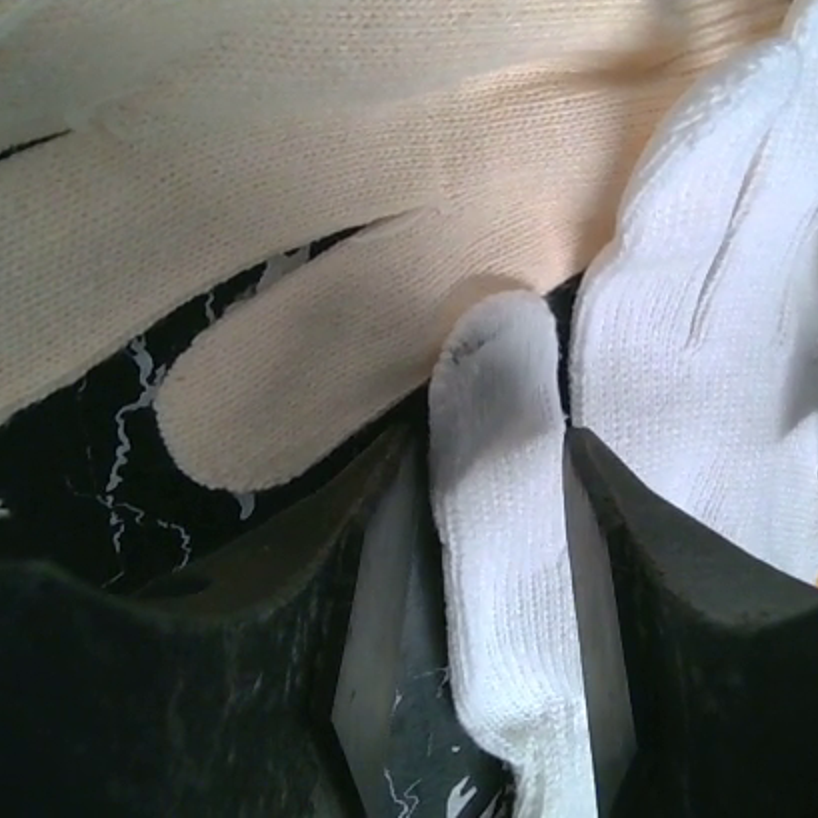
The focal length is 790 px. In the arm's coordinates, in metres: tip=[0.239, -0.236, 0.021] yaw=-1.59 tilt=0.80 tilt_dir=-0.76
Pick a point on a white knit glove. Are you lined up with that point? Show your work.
White knit glove: at (755, 303)
Going straight down, the gripper lands at: (488, 443)
Offset right in the image ≈ 0.067 m
Offset up in the image ≈ 0.019 m
Image right, in the arm's axes = (cos(yaw), sin(yaw)) = (cos(-1.59), sin(-1.59)) = (-0.019, -1.000)
Image up, in the arm's axes = (-sin(yaw), cos(yaw)) = (1.000, -0.019)
Move = offset right * image right + offset up * image up = 0.067 * (-0.019, -1.000) + 0.019 * (1.000, -0.019) = (0.018, -0.067) m
New position = tip + move = (0.239, -0.236) + (0.018, -0.067) = (0.257, -0.303) m
Length of the move = sqrt(0.018^2 + (-0.067)^2) = 0.069 m
Lined up (within 0.02 m)? 0.069 >= 0.02, so no
